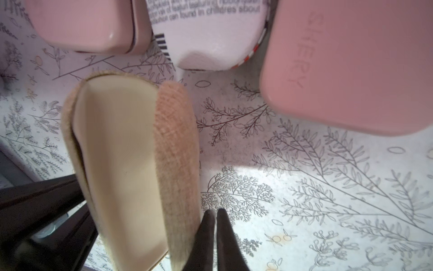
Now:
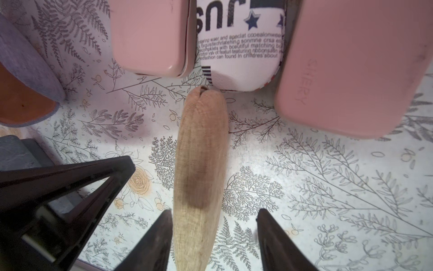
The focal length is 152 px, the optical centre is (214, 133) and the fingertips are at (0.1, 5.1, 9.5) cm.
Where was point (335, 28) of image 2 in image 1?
out of view
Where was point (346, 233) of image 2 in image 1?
[347, 240]
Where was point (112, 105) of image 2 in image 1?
[62, 95]
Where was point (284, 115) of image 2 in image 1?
[272, 104]
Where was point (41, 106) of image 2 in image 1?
out of view
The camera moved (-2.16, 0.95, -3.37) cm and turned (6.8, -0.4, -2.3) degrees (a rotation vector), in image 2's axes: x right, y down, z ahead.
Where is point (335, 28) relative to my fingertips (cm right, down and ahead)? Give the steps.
Same point in image 1: out of view, so can't triangulate
Estimated depth ≈ 9.5 cm
Right of the camera ≈ 7.6 cm
Down from the camera ≈ -6.2 cm
From the fingertips = (right, down, depth) − fingertips = (7.6, -6.2, 9.5) − (0.1, 5.1, 9.5) = (7.5, -11.3, 0.0) cm
Would closing now pinch that exact spot? no
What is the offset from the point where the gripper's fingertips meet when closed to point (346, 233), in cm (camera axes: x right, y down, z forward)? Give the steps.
Same point in image 1: (347, 240)
Lens distortion: small
Without the rotation = (347, 240) rotated by (-6.8, 0.4, 2.3) degrees = (357, 277)
Shift in y = 277 − 233 = 44 px
Pixels from centre = 277 − 133 = 144 px
Depth = (focal length × move down − pixels from centre × move ahead) / shift = (152 × 0.95 − 144 × (-3.37)) / 44 = (144.4 − (-485.28)) / 44 = 629.68 / 44 = 14.3 cm
Right of the camera ≈ 12.5 cm
Down from the camera ≈ 8.8 cm
From the fingertips = (right, down, depth) − fingertips = (12.5, 8.8, 14.3) − (0.1, 5.1, 9.5) = (12.4, 3.7, 4.8) cm
Would closing now pinch that exact spot? no
